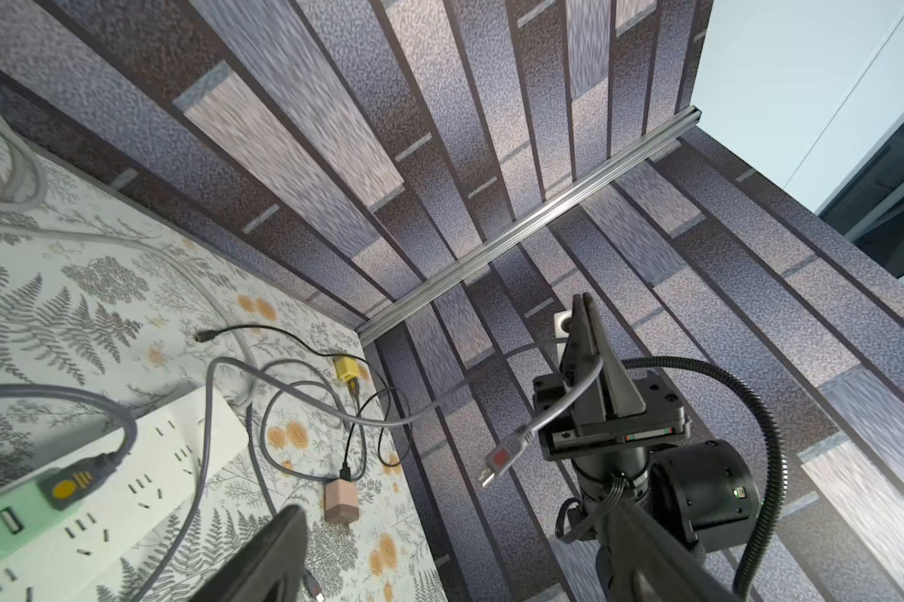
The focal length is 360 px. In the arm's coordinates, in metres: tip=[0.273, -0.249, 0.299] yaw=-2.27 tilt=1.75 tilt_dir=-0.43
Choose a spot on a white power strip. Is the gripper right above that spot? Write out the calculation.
White power strip: pixel (69, 558)
Where the gripper would land: below the image
Gap right in the image ≈ -0.045 m
Gap up in the image ≈ 0.105 m
Image right, in the arm's axes = (cos(yaw), sin(yaw)) = (cos(-2.27), sin(-2.27)) = (-0.644, -0.765)
Image up, in the arm's axes = (-sin(yaw), cos(yaw)) = (0.765, -0.644)
Move = gap right * image right + gap up * image up = -0.045 * (-0.644, -0.765) + 0.105 * (0.765, -0.644) = (0.109, -0.033) m
New position = tip + move = (0.273, -0.249) + (0.109, -0.033) = (0.382, -0.282) m
Distance to move = sqrt(0.109^2 + (-0.033)^2) = 0.114 m
Lined up (within 0.02 m)? 0.114 >= 0.02, so no
